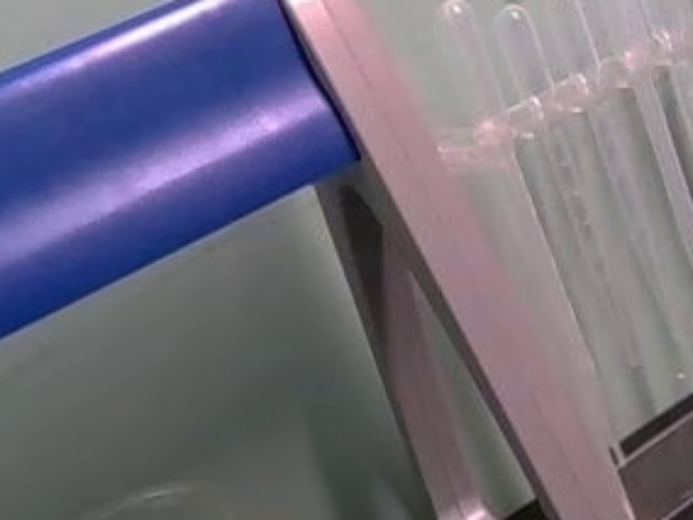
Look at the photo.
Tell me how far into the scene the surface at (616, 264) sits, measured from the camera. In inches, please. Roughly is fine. 18 inches
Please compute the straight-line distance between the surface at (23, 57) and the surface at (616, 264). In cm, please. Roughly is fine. 28 centimeters
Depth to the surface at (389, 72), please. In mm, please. 286 millimeters
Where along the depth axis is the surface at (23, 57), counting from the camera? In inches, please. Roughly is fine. 15 inches
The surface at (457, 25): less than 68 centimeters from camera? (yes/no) yes
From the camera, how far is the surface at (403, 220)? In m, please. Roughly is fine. 0.29 meters
